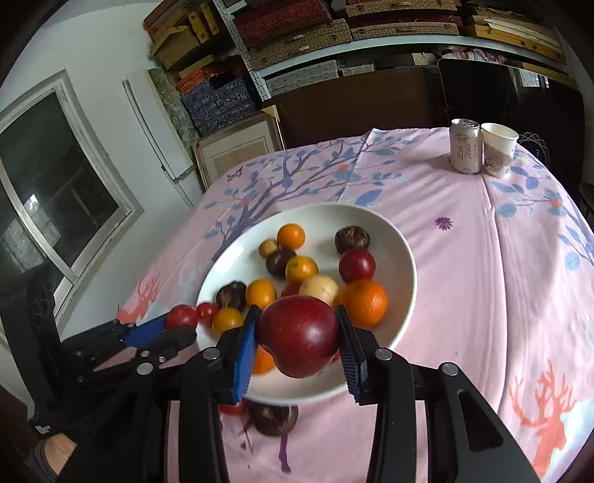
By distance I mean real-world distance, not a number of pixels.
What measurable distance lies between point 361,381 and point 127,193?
1.480 meters

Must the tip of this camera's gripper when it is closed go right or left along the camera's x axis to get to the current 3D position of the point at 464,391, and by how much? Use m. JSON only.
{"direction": "right", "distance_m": 0.052}

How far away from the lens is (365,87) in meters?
0.846

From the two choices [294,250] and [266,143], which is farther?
[266,143]

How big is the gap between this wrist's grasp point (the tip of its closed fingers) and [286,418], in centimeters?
10.5

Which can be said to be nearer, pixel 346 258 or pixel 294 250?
pixel 346 258

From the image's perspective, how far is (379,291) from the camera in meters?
0.187

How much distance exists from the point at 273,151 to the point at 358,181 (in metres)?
0.928

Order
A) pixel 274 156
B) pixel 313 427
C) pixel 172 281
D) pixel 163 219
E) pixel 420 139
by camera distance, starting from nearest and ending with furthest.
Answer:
pixel 313 427 → pixel 172 281 → pixel 420 139 → pixel 274 156 → pixel 163 219

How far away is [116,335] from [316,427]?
195 millimetres

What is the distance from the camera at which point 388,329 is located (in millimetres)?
176

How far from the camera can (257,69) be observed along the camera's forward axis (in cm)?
91.5

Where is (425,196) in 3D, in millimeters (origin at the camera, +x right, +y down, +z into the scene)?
(196, -88, 308)

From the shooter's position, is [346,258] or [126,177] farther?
[126,177]

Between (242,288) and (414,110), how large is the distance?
1098 mm

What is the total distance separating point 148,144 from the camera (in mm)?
1078

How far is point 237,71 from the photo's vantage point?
1.082 meters

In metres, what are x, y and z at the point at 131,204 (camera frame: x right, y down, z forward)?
(-1.013, -0.296, 1.096)

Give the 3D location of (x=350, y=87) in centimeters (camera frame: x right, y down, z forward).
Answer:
(25.0, -79.9, 87.4)

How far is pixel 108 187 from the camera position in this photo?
37.62 inches

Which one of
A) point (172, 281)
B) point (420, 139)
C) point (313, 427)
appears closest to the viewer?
point (313, 427)

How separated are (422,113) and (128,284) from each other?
69.67 inches

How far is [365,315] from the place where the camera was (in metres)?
0.183

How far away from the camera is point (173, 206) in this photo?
131.7 centimetres

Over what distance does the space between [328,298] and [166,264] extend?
0.372 meters

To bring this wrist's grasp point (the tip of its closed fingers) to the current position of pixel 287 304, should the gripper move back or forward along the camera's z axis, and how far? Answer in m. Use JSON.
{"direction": "back", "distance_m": 0.023}

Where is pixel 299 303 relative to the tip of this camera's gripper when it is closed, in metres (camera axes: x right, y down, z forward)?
(-0.001, -0.013, -0.024)
